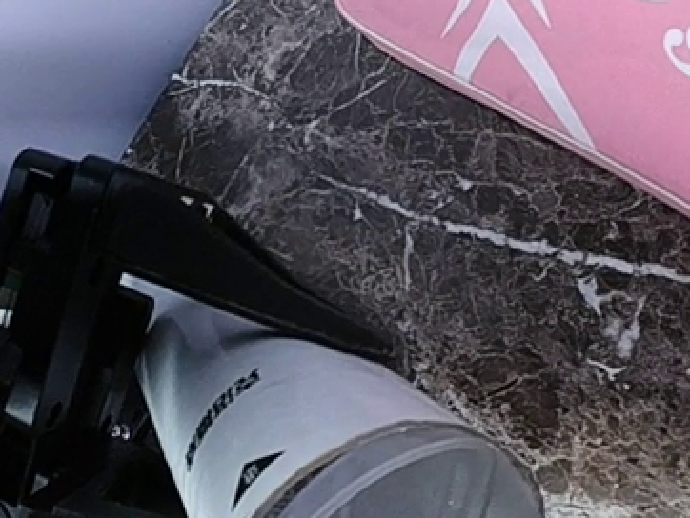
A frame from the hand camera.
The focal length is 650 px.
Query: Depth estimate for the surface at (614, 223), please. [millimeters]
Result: 288 mm
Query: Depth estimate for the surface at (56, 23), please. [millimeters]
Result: 547 mm
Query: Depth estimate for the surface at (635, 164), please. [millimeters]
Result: 282 mm
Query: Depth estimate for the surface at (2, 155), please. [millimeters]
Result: 573 mm
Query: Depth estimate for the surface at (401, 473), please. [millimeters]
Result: 103 mm
